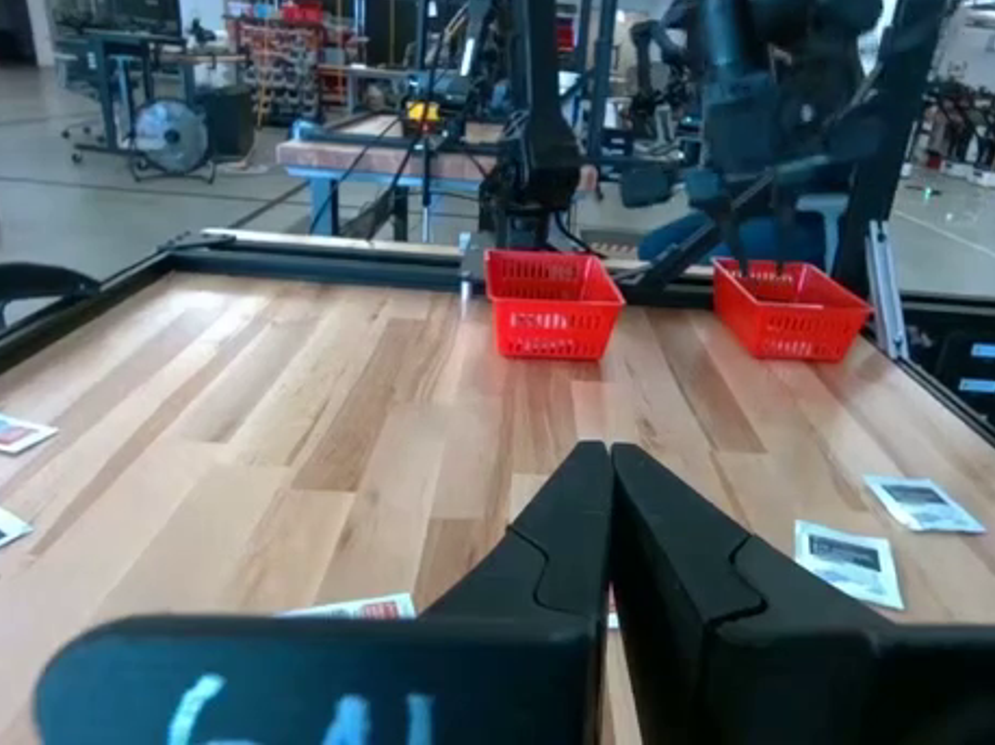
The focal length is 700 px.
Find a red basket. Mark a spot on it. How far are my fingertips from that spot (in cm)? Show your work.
Where the fingertips would meet: at (618, 486), depth ≈ 11.0 cm
Red basket: at (532, 308), depth ≈ 59.3 cm
Forward = object depth - fingertip depth = 59.3 - 11.0 = 48.3 cm
Right of the fingertips ≈ -2.8 cm
Down from the fingertips ≈ -6.5 cm
Distance = √(forward² + right² + down²) = √(48.3² + (-2.8)² + (-6.5)²) = 48.8 cm
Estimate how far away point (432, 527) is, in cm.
38.6
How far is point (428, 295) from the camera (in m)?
0.745
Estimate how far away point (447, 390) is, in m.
0.546
